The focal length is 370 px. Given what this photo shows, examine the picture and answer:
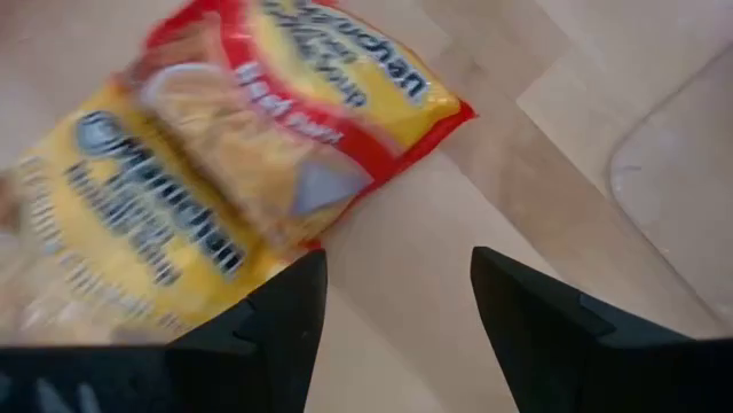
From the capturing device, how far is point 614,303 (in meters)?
0.202

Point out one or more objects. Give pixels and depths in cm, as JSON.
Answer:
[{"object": "yellow packet", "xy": [126, 230], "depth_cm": 16.7}]

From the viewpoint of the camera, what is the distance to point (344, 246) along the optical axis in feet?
0.663

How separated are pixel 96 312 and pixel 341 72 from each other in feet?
0.495

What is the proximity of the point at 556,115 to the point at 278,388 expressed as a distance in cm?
20.2

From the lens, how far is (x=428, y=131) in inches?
6.95

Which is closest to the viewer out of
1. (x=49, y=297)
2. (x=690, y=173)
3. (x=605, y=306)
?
(x=605, y=306)

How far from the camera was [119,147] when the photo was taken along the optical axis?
0.172m

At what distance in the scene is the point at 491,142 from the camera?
204 millimetres

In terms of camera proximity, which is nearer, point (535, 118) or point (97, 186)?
point (97, 186)

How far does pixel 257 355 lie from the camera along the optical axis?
0.182 ft

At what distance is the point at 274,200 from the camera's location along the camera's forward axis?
0.523 ft

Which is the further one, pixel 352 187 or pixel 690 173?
pixel 690 173

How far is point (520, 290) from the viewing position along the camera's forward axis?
7.9cm

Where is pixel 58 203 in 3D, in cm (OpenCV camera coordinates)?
(-13.7, -0.2, 16.5)

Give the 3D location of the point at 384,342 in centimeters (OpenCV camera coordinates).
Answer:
(1.1, 7.3, 20.1)

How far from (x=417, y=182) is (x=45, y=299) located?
18.3 centimetres

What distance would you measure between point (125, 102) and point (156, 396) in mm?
187
